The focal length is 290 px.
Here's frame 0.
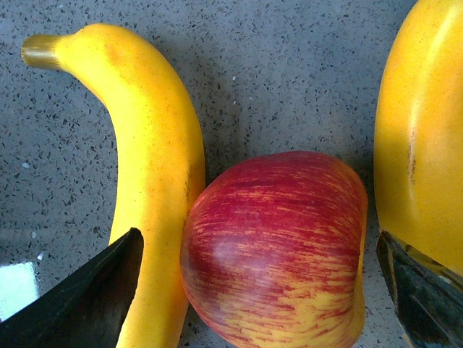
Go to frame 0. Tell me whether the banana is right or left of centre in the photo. left
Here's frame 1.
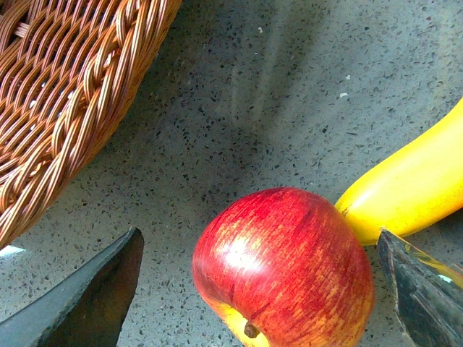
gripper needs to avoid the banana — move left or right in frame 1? left
